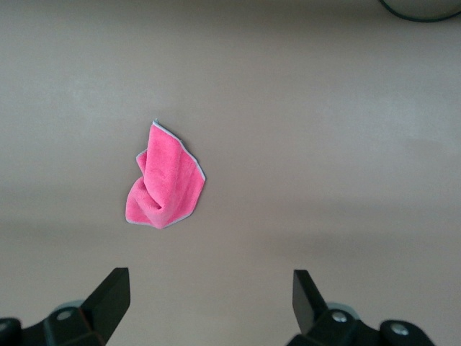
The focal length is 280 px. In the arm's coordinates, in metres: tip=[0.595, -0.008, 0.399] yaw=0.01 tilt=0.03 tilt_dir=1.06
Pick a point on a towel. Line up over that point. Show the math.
Towel: at (162, 198)
Where the gripper would land: (221, 186)
Gap right in the image ≈ -0.110 m
Gap up in the image ≈ -0.015 m
Image right, in the arm's axes = (cos(yaw), sin(yaw)) = (cos(0.01), sin(0.01)) = (1.000, 0.010)
Image up, in the arm's axes = (-sin(yaw), cos(yaw)) = (-0.010, 1.000)
Move = gap right · image right + gap up · image up = -0.110 · (1.000, 0.010) + (-0.015) · (-0.010, 1.000) = (-0.110, -0.016) m
Goal = tip + move = (0.595, -0.008) + (-0.110, -0.016) = (0.485, -0.024) m
Length of the move = √((-0.110)² + (-0.016)²) = 0.111 m
Lined up already (within 0.02 m)? 0.111 ≥ 0.02, so no
